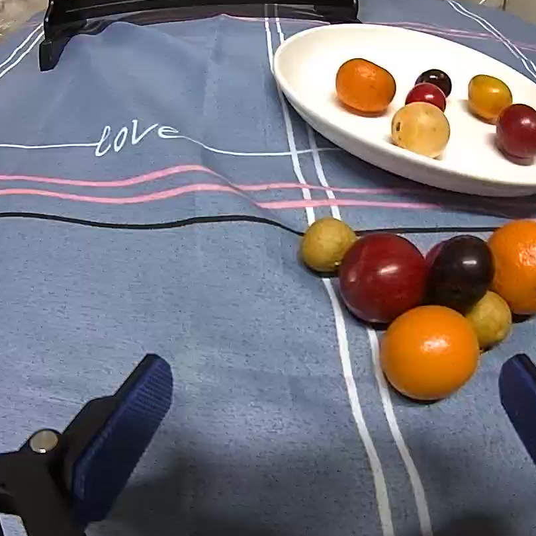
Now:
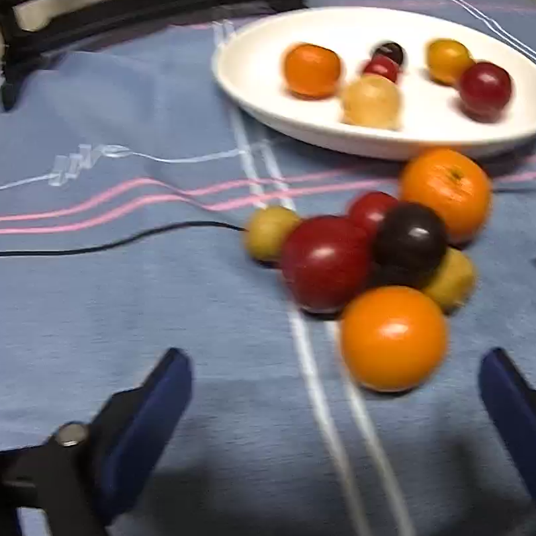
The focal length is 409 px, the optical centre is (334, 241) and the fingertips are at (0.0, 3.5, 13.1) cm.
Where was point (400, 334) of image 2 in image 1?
[440, 349]
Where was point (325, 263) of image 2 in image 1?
[388, 279]
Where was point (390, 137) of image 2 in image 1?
[436, 165]
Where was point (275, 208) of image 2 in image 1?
[329, 218]
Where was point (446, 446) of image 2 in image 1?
[463, 454]
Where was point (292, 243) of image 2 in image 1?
[357, 256]
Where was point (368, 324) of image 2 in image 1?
[412, 337]
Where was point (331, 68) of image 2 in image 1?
[385, 88]
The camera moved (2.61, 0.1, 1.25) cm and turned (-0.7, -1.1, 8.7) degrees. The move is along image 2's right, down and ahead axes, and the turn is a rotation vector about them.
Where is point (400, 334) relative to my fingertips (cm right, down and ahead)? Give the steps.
Match in image 1: (440, 349)
Lens distortion: too large to triangulate
Estimated depth ≈ 12.8 cm
Right of the camera = (x - centre x) × depth / focal length = (400 - 334) × 12.8 / 409 = 2.1 cm
Down from the camera = (y - centre y) × depth / focal length = (334 - 241) × 12.8 / 409 = 2.9 cm
Offset = (right, down, depth) - fingertips = (2.1, 2.9, 12.8) - (0.0, 3.5, 13.1) = (2.1, -0.6, -0.3) cm
Between the fingers? maybe
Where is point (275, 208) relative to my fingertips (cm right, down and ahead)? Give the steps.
Match in image 1: (329, 218)
Lens distortion: small
Corrected for the turn = (329, 218) rotated by (0.7, 1.1, -8.7) degrees = (333, 213)
Parallax in x = 333 - 275 = 58 px
Pixels from centre = 333 - 334 = -1 px
Depth = (focal length × move right - pixels from centre × move ahead) / parallax = (409 × 2.61 - (-1) × 1.25) / 58 = (1067.49 - (-1.25)) / 58 = 1068.74 / 58 = 18.4 cm
Right of the camera = (x - centre x) × depth / focal length = (275 - 334) × 18.4 / 409 = -2.7 cm
Down from the camera = (y - centre y) × depth / focal length = (208 - 241) × 18.4 / 409 = -1.5 cm
Offset = (right, down, depth) - fingertips = (-2.7, -1.5, 18.4) - (0.0, 3.5, 13.1) = (-2.7, -5.0, 5.3) cm
Between the fingers? no
